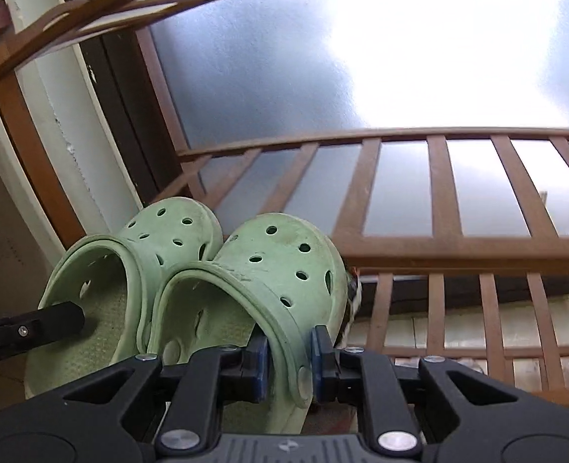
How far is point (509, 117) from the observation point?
0.49m

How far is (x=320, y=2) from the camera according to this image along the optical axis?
17.81 inches

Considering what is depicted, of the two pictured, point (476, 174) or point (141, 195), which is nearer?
point (476, 174)

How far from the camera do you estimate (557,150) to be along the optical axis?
0.968 ft

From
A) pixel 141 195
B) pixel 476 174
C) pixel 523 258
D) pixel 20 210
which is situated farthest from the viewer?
pixel 141 195

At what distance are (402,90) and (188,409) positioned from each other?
21.56 inches

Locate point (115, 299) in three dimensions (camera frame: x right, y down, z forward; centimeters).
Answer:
(-9.5, 3.7, 18.9)

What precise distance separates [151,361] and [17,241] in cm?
77.7

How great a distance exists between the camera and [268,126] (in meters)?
0.58

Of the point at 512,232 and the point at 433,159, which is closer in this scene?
the point at 433,159

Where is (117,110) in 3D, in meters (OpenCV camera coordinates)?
(-0.285, -0.206, 0.562)

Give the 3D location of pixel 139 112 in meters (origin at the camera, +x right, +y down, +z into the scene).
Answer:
(-0.242, -0.198, 0.560)

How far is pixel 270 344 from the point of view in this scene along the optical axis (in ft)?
0.38

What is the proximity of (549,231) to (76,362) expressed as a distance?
305mm

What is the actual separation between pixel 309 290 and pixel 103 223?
1.749 ft

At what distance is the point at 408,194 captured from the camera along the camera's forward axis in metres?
0.62

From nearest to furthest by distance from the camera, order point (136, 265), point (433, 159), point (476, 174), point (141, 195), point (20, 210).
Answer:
point (136, 265)
point (433, 159)
point (20, 210)
point (476, 174)
point (141, 195)

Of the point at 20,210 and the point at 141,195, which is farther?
the point at 141,195

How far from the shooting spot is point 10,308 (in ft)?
2.69

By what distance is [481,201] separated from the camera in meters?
0.59

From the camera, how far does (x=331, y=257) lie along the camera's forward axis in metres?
0.16

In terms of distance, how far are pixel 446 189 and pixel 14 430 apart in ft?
0.98

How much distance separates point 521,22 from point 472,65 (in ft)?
0.37
